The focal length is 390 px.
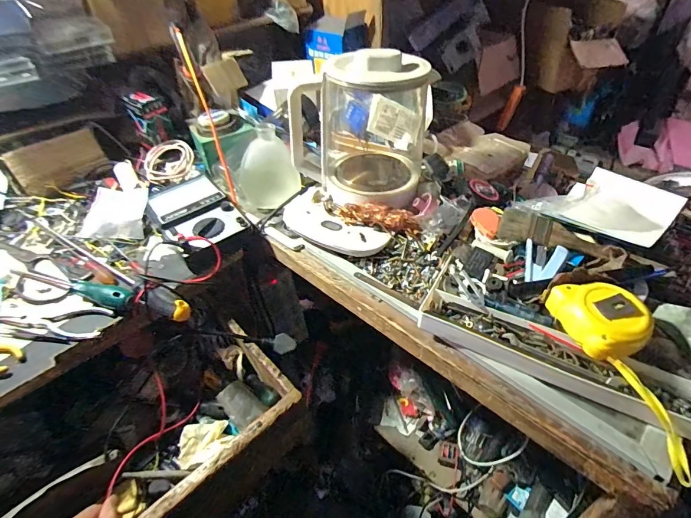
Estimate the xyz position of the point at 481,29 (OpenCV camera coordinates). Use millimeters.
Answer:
(445, -750, 1269)

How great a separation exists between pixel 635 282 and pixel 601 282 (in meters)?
0.053

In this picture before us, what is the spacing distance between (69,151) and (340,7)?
2.351ft

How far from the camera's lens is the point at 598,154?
5.827 feet

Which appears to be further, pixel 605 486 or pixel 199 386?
pixel 199 386

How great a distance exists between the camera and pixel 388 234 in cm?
53.4

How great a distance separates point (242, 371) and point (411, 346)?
281 millimetres

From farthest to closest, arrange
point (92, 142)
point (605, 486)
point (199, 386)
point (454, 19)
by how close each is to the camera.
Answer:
point (454, 19)
point (92, 142)
point (199, 386)
point (605, 486)

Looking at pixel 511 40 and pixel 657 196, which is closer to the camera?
pixel 657 196

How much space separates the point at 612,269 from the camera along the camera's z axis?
0.418 metres

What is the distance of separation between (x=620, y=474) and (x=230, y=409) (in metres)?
0.461

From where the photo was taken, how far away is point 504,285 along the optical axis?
443 mm

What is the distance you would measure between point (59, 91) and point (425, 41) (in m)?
1.010

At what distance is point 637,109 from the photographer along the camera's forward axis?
66.39 inches

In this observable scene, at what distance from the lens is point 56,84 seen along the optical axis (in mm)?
636

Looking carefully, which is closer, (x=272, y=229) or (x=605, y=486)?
(x=605, y=486)

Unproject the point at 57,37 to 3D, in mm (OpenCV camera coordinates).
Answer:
(-444, -342, 602)

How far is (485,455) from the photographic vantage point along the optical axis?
66.9 cm

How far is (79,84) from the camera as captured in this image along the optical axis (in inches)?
26.57

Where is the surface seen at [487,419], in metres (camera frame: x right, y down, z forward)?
(0.259, 0.293, 0.705)

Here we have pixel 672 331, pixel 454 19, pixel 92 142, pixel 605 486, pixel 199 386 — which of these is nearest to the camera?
pixel 605 486

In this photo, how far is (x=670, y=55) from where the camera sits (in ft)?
5.246

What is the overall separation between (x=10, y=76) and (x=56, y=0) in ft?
0.526
